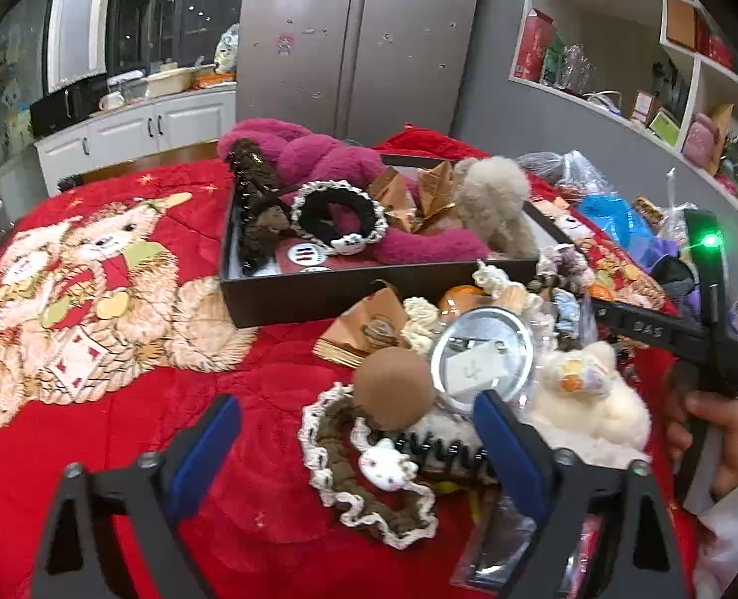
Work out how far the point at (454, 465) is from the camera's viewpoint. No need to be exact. It's about 11 cm away.
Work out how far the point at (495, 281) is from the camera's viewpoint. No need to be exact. It's about 16 cm away.
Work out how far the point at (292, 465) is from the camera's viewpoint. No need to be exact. It's about 12 cm away.
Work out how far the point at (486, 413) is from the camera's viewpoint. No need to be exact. It's about 10 cm away.
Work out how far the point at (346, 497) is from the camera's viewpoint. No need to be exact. It's about 11 cm away.
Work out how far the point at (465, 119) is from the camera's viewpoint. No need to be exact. It's about 114 cm away.
